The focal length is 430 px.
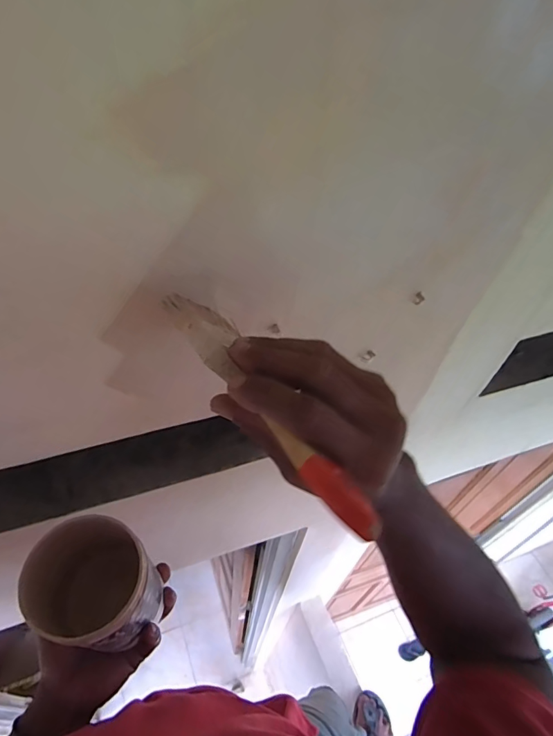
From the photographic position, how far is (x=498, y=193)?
0.381 metres

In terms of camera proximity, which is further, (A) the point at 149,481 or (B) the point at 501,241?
(A) the point at 149,481

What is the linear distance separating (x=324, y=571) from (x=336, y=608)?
1331 millimetres

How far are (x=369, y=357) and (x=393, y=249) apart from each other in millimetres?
125

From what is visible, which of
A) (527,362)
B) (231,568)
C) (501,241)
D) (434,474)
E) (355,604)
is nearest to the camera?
(501,241)

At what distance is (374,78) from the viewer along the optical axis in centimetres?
28.0

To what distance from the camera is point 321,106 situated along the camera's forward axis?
0.917ft

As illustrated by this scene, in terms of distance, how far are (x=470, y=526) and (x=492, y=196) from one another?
1.763 m

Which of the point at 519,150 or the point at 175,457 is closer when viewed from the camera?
the point at 519,150

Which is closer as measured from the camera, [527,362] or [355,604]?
[527,362]

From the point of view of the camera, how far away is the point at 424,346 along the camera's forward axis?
501 millimetres

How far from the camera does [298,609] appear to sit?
136.0 centimetres

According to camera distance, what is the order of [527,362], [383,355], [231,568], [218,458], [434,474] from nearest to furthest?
[383,355], [218,458], [527,362], [434,474], [231,568]

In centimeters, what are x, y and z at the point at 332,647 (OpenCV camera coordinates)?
(17.4, 87.2, 125.9)

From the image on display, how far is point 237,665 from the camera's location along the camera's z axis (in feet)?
7.568

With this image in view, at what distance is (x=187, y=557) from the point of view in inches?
29.39

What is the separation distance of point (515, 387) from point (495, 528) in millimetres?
1405

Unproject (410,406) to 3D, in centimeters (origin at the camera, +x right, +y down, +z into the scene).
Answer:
(18.4, 5.5, 59.4)

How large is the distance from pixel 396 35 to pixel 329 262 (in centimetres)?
14.6

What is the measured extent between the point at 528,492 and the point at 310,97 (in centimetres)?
178.3

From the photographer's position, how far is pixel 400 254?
1.289 feet

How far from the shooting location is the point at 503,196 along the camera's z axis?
385 mm

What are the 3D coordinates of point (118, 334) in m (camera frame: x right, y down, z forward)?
(-0.124, -0.025, 0.337)
